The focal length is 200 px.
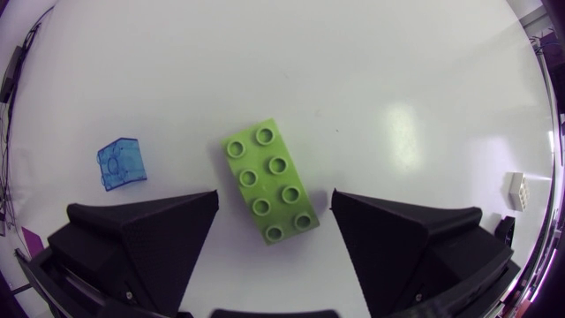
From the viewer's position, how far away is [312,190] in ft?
0.387

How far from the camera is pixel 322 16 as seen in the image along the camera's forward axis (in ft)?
0.404

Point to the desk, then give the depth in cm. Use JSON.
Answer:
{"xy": [380, 71], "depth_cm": 12.0}

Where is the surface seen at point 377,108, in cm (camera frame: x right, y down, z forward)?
(6.9, -2.3, 11.9)

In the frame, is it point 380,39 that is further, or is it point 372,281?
point 380,39

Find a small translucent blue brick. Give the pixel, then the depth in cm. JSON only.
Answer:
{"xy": [119, 163], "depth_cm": 10.5}

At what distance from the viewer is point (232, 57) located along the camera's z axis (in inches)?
4.88

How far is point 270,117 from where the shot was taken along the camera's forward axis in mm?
121

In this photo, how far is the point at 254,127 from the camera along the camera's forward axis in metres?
0.100

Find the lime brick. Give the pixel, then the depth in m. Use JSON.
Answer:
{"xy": [269, 180], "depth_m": 0.099}

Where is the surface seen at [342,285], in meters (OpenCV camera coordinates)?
(0.051, 0.104, 0.113)

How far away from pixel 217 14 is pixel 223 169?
115mm

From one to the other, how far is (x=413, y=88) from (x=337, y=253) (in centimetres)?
12.9

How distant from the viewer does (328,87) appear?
0.395ft

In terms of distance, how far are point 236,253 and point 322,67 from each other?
5.33 inches

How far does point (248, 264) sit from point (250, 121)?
0.312 feet

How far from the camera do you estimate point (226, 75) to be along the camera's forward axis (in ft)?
0.405

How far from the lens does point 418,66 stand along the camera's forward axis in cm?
11.9

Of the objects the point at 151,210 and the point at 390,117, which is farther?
the point at 390,117
